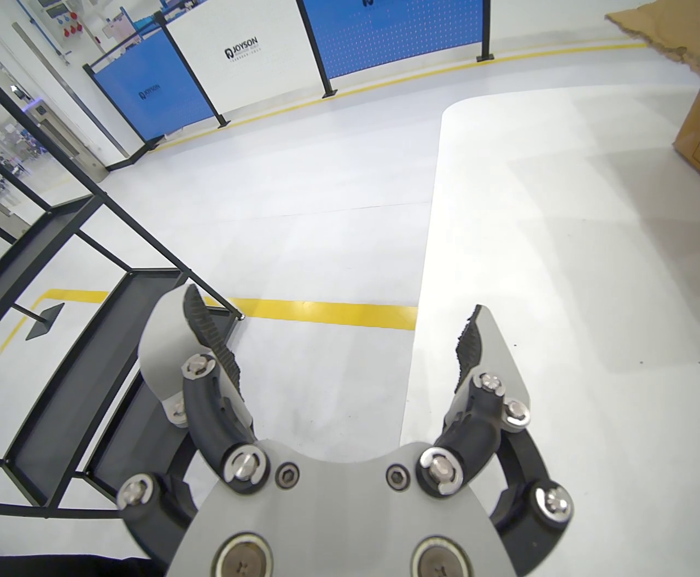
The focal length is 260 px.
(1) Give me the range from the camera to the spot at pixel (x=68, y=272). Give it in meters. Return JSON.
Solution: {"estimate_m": 2.08}
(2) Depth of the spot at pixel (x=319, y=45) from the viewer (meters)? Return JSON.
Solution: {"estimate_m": 2.25}
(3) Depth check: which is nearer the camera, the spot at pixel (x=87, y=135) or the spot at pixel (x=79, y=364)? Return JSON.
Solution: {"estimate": "spot at pixel (x=79, y=364)"}
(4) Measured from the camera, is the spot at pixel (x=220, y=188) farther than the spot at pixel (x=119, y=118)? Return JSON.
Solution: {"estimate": false}
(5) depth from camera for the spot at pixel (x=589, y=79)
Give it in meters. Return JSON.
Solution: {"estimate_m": 1.47}
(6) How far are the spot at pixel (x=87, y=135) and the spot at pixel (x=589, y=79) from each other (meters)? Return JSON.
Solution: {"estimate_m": 5.23}
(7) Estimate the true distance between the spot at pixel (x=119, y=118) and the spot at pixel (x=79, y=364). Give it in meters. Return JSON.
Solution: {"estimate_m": 4.07}
